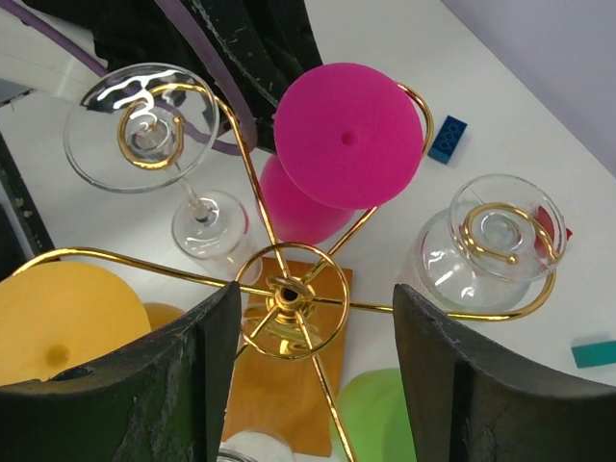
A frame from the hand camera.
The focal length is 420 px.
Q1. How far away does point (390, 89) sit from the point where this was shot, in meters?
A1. around 0.207 m

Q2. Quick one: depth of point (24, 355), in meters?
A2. around 0.168 m

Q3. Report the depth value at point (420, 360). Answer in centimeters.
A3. around 10.7 cm

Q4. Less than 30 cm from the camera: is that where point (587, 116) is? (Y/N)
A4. N

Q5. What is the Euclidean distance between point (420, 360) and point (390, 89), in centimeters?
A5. around 14.5 cm

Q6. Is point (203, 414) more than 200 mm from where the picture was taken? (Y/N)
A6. N

